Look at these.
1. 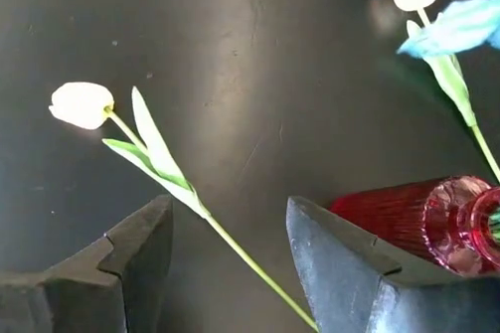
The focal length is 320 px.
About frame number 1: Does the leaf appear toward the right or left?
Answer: Left.
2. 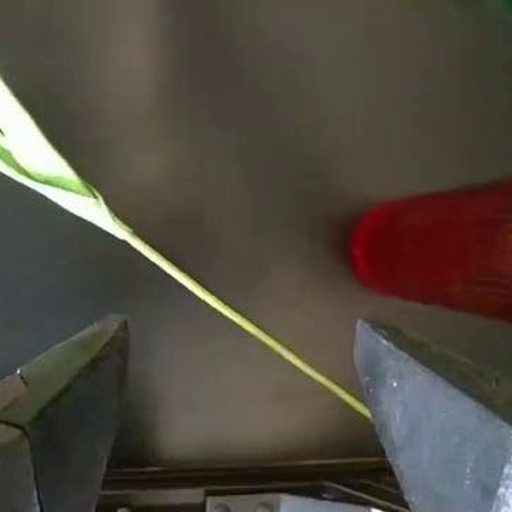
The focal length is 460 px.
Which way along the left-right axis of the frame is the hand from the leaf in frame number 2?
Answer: Right.
